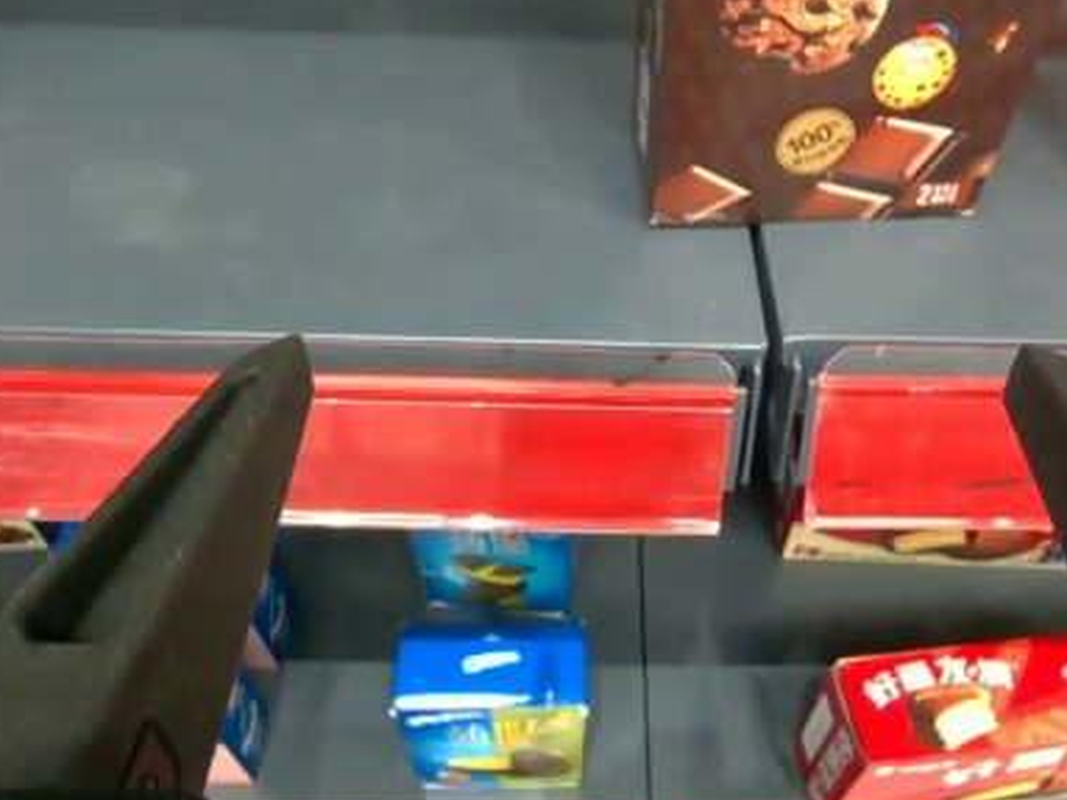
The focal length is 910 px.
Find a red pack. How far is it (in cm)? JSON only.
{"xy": [968, 728], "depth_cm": 47.1}
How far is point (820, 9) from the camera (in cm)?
20.2
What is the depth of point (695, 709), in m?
0.590
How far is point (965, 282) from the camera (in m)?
0.236
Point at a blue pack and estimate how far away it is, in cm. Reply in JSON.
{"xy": [488, 678], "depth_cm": 46.7}
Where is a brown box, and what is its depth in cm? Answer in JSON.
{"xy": [848, 12], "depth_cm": 20.3}
